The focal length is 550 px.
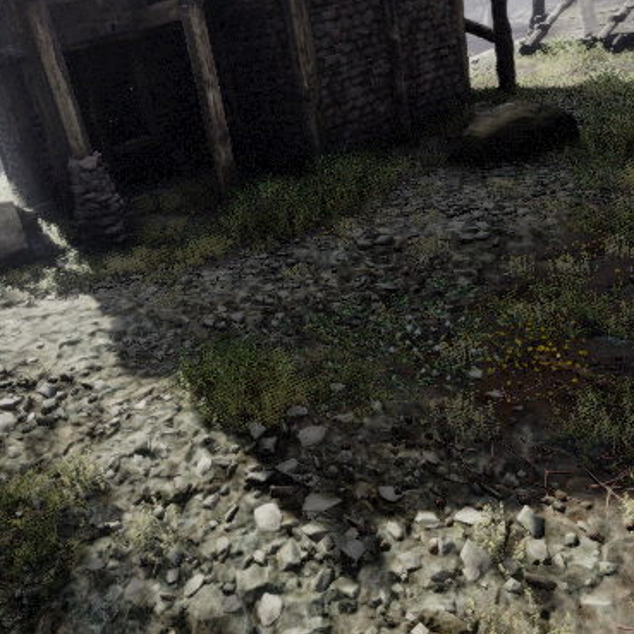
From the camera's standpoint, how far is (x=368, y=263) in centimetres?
782

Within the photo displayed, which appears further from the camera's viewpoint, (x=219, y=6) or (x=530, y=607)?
(x=219, y=6)

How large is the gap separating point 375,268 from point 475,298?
1.71 meters

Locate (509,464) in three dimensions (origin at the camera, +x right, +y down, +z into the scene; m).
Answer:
(1.35, 1.03, 4.36)

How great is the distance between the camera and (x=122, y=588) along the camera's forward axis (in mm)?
3770

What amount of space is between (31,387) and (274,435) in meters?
2.67

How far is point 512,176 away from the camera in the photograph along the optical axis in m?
9.50

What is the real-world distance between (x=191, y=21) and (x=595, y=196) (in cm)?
728

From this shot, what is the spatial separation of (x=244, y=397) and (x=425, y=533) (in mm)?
1936

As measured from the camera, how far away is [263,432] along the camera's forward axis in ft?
16.1

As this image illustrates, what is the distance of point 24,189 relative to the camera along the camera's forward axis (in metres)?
13.4

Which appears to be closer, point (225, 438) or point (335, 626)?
point (335, 626)

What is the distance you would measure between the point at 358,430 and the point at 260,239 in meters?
4.67

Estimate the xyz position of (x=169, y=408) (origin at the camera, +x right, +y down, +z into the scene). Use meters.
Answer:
(-1.44, 0.86, 5.30)

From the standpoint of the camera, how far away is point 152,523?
4218 mm

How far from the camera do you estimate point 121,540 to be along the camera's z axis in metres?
4.10

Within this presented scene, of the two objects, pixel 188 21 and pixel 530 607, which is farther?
pixel 188 21

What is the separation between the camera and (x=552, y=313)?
5827mm

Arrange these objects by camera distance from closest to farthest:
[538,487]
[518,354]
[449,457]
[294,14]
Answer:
1. [538,487]
2. [449,457]
3. [518,354]
4. [294,14]

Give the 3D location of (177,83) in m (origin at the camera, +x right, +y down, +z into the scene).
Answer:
(-3.81, -6.42, 14.09)

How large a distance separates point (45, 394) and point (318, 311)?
329cm

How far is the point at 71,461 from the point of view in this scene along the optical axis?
15.2ft

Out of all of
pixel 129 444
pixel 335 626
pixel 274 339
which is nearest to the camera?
pixel 335 626
